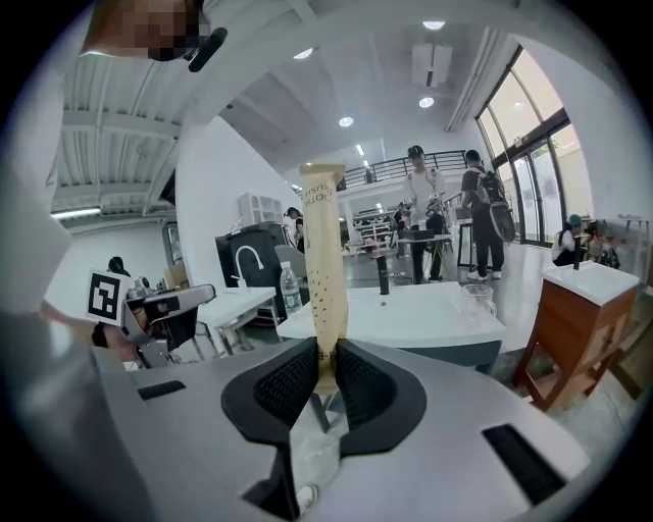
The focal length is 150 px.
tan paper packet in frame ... Yes.
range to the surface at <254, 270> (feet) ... 4.3
